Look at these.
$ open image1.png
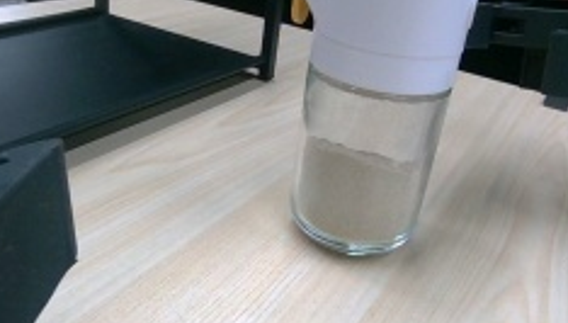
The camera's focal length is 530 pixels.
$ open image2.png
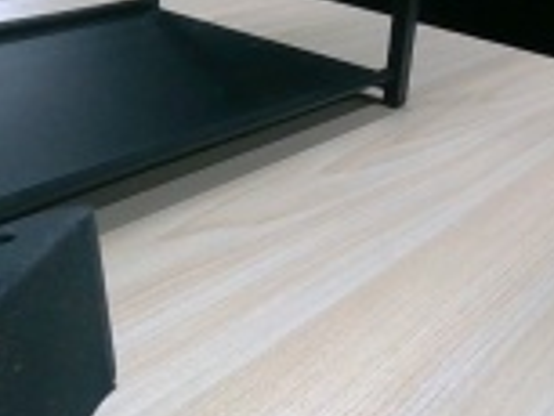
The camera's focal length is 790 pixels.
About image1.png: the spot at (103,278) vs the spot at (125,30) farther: The spot at (125,30)
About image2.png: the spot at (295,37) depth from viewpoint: 50.9 cm
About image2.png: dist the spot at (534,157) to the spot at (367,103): 9.5 cm
